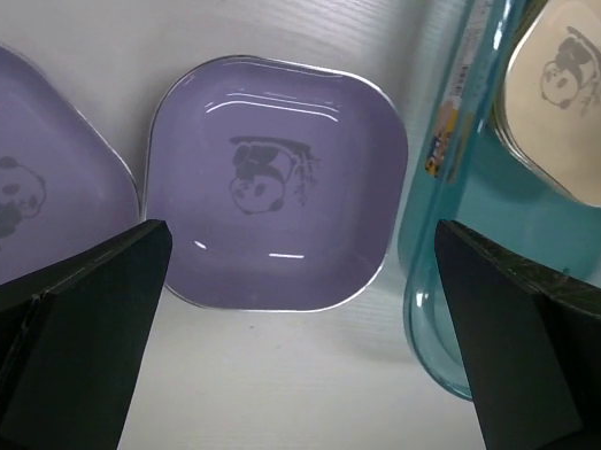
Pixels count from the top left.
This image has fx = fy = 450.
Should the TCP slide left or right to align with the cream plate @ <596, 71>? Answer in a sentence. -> For alignment with the cream plate @ <596, 71>, the direction of travel is right.
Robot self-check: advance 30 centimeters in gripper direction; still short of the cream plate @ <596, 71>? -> no
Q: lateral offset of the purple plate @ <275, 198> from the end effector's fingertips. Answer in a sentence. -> The horizontal offset in the image from the tool tip to the purple plate @ <275, 198> is 2.1 centimeters left.
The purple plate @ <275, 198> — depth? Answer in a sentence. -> Measured from the camera, the purple plate @ <275, 198> is 28.5 centimeters away.
